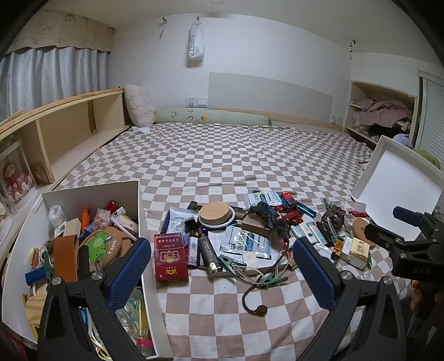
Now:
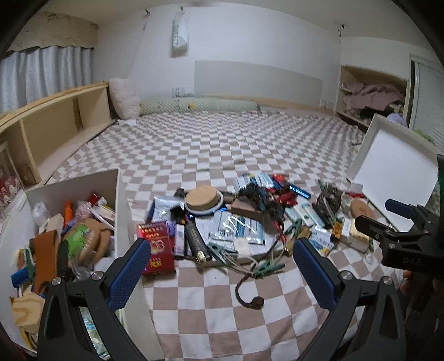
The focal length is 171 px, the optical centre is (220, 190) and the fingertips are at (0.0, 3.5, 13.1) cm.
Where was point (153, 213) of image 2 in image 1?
[168, 224]
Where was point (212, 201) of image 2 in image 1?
[224, 216]
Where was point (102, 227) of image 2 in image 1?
[123, 235]
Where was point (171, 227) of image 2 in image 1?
[185, 239]
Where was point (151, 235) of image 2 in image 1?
[167, 245]
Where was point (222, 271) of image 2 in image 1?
[231, 281]
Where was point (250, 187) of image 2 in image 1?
[260, 206]
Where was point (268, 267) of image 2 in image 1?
[273, 279]
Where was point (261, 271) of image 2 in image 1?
[266, 283]
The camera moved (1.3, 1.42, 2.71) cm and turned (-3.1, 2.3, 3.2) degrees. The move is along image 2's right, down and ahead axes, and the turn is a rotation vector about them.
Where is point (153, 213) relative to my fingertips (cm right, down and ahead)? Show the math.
Match in image 1: (168, 224)
Lens distortion: too large to triangulate
Depth ≈ 33.1 cm
Right of the camera ≈ -13.8 cm
Down from the camera ≈ 4.7 cm
From the fingertips = (right, down, depth) - fingertips = (-13.8, 4.7, 33.1) - (0.0, 3.5, 13.1) = (-13.8, 1.2, 20.0) cm
Between the fingers? no
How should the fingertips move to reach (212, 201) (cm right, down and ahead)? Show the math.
Match in image 1: (224, 216)
Lens distortion: small
With the camera's turn undone = (224, 216) rotated by (3.1, -2.3, -3.2) degrees = (218, 207)
Shift in x = 218 - 212 = 6 px, too small to triangulate
Depth ≈ 33.4 cm
Right of the camera = (x - centre x) × depth / focal length = (212 - 220) × 33.4 / 171 = -1.6 cm
Down from the camera = (y - centre y) × depth / focal length = (201 - 190) × 33.4 / 171 = 2.1 cm
From the fingertips = (right, down, depth) - fingertips = (-1.6, 2.1, 33.4) - (0.0, 3.5, 13.1) = (-1.6, -1.4, 20.3) cm
Between the fingers? no
